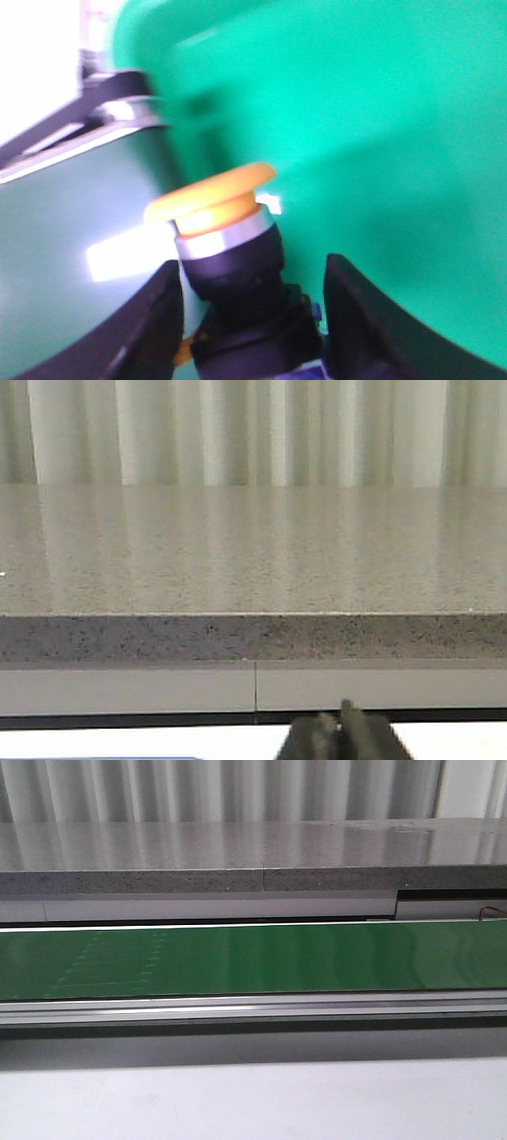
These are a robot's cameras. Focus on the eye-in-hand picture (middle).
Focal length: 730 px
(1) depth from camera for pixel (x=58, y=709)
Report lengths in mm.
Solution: Approximately 601 millimetres.
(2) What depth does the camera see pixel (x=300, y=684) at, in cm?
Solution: Estimated at 58.3 centimetres.
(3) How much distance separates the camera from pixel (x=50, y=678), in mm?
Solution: 592 millimetres.
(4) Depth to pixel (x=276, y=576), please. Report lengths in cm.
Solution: The depth is 66.2 centimetres.
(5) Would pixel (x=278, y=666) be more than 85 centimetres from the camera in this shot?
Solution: Nope.
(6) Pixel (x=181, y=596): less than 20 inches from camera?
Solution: Nope.
